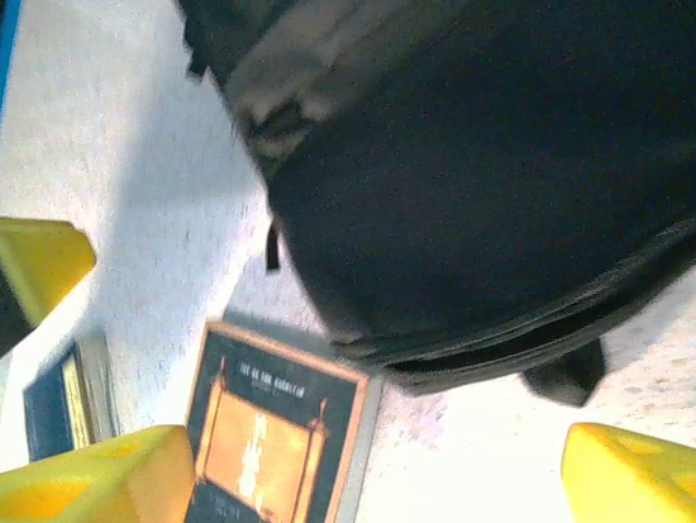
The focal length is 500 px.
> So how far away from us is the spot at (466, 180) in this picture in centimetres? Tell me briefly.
Maybe 21.9 cm.
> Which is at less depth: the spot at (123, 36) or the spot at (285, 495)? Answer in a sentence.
The spot at (285, 495) is closer.
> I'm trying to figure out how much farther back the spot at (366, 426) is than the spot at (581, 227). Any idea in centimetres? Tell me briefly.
by 10.3 cm
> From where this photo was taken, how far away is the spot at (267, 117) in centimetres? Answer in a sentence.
Its depth is about 30.2 cm.
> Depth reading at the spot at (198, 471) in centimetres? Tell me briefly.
About 34.4 cm.
